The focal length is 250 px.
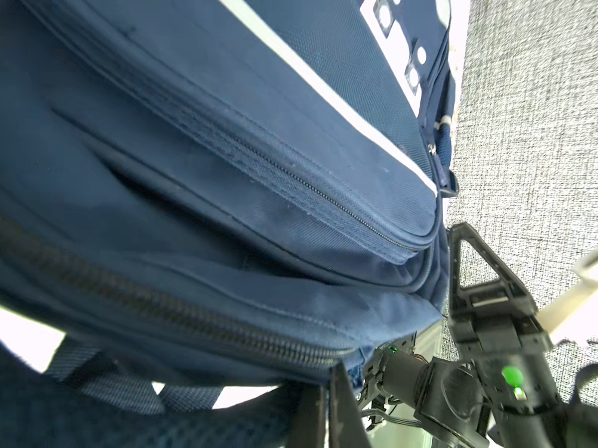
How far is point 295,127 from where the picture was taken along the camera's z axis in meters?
0.100

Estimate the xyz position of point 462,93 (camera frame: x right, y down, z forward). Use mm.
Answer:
(386, -289, 562)

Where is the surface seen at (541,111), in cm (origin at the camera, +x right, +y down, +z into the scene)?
(47.8, -20.8, 45.6)

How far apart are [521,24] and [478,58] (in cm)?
8.3

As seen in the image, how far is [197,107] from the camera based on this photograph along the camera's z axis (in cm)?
7.8

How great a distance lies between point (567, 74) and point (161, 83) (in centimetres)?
68.2

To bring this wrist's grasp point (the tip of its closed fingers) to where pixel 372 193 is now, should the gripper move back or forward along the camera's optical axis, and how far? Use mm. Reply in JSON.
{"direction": "forward", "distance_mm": 28}

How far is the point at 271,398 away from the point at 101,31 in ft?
0.337

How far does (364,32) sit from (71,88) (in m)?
0.138

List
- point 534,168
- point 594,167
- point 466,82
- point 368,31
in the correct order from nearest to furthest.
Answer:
point 368,31
point 594,167
point 534,168
point 466,82

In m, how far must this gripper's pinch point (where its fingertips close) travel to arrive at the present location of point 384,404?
0.419

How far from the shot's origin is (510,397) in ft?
0.642

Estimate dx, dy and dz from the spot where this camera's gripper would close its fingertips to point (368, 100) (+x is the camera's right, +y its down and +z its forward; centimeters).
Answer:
(3.4, -11.8, 4.9)

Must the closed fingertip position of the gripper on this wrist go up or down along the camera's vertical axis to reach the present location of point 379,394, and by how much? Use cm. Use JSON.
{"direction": "down", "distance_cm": 21.2}

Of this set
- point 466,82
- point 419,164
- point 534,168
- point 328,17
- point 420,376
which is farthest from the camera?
point 466,82

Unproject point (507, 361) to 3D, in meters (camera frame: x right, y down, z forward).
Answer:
(0.171, 0.106, 0.191)

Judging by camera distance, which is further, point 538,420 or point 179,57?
point 538,420

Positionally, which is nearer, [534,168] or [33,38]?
[33,38]

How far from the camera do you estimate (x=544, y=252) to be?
0.460 metres

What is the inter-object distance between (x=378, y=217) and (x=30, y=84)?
123mm

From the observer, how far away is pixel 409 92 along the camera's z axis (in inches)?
8.84

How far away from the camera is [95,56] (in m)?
0.070

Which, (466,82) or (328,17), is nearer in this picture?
(328,17)

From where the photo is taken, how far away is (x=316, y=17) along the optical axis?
114 mm

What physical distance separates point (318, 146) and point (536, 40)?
0.656 m

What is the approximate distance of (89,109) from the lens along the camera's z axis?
7.2 centimetres

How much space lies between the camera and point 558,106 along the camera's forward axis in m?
0.438
